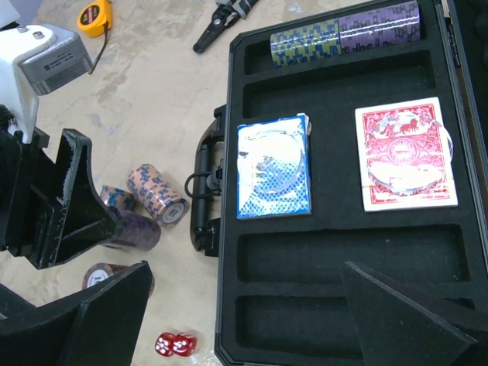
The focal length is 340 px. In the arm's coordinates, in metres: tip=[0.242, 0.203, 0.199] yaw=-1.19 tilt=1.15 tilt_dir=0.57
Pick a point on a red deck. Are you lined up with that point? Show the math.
Red deck: at (405, 153)
Going straight down, the gripper lands at: (310, 288)
Error right in the image: about 0.084 m
Error up in the image: about 0.097 m
Image right, in the arm's axes = (cos(yaw), sin(yaw)) = (cos(-1.19), sin(-1.19)) = (0.372, -0.928)
Image up, in the arm's axes = (-sin(yaw), cos(yaw)) = (0.928, 0.372)
Move = error right * image right + error up * image up = 0.084 * (0.372, -0.928) + 0.097 * (0.928, 0.372) = (0.121, -0.042) m
New position = tip + move = (0.242, 0.203) + (0.121, -0.042) = (0.363, 0.161) m
Length of the move = sqrt(0.121^2 + (-0.042)^2) = 0.128 m
Lined up (within 0.02 m)? 0.128 >= 0.02, so no
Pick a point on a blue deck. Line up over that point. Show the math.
Blue deck: at (273, 169)
Going straight down, the gripper lands at: (310, 288)
Error right in the image: about -0.021 m
Error up in the image: about 0.099 m
Image right, in the arm's axes = (cos(yaw), sin(yaw)) = (cos(-1.19), sin(-1.19)) = (0.372, -0.928)
Image up, in the arm's axes = (-sin(yaw), cos(yaw)) = (0.928, 0.372)
Move = error right * image right + error up * image up = -0.021 * (0.372, -0.928) + 0.099 * (0.928, 0.372) = (0.084, 0.056) m
New position = tip + move = (0.242, 0.203) + (0.084, 0.056) = (0.326, 0.259) m
Length of the move = sqrt(0.084^2 + 0.056^2) = 0.101 m
Lined up to begin with (within 0.02 m)? 0.101 >= 0.02, so no
